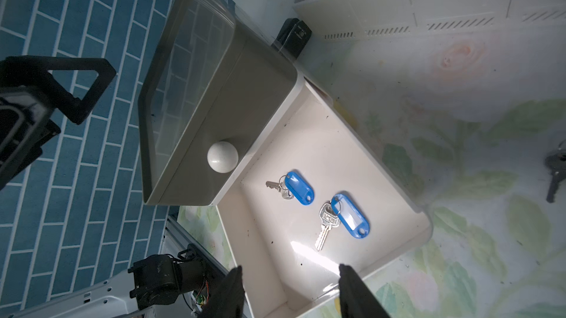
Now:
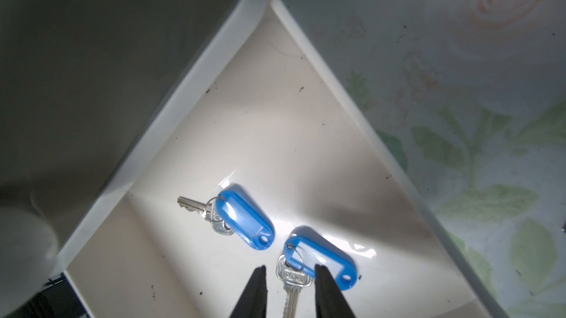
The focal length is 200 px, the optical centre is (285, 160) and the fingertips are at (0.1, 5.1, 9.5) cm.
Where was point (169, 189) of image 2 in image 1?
[261, 177]
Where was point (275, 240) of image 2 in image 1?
[315, 198]
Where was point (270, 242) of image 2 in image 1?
[312, 200]
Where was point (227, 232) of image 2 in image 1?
[290, 197]
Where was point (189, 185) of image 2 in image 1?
[272, 174]
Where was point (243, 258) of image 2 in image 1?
[297, 212]
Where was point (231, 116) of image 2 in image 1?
[295, 135]
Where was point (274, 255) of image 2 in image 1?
[314, 206]
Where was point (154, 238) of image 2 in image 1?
[250, 208]
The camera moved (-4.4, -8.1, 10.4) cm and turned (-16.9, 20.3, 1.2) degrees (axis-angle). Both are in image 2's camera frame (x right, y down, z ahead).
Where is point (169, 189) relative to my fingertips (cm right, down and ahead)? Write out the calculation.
Same point in image 1: (261, 177)
Lens distortion: small
Without the rotation = (261, 177) rotated by (16.9, -20.3, -1.2) degrees = (180, 117)
Disparity in y = 117 - 189 = -72 px
Pixels from centre = 117 - 160 = -43 px
Depth = (focal length * move down - pixels from centre * move ahead) / disparity = (200 * (-8.1) - (-43) * 10.4) / (-72) = (-1620 - (-447.2)) / (-72) = -1172.8 / (-72) = 16.3 cm
Right of the camera ~ -9.6 cm
Down from the camera ~ 2.2 cm
From the fingertips = (right, down, depth) - fingertips = (-9.6, 2.2, 16.3) - (0.1, 5.1, 9.5) = (-9.7, -2.9, 6.8) cm
Is that point where the fingertips would close? no
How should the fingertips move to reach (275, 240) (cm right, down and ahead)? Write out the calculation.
Same point in image 1: (315, 198)
Lens distortion: small
Without the rotation = (315, 198) rotated by (16.9, -20.3, -1.2) degrees = (243, 138)
Disparity in y = 138 - 240 = -102 px
Pixels from centre = 138 - 160 = -22 px
Depth = (focal length * move down - pixels from centre * move ahead) / disparity = (200 * (-8.1) - (-22) * 10.4) / (-102) = (-1620 - (-228.8)) / (-102) = -1391.2 / (-102) = 13.6 cm
Right of the camera ~ -0.6 cm
Down from the camera ~ 5.1 cm
From the fingertips = (right, down, depth) - fingertips = (-0.6, 5.1, 13.6) - (0.1, 5.1, 9.5) = (-0.7, 0.0, 4.1) cm
Is that point where the fingertips would close? no
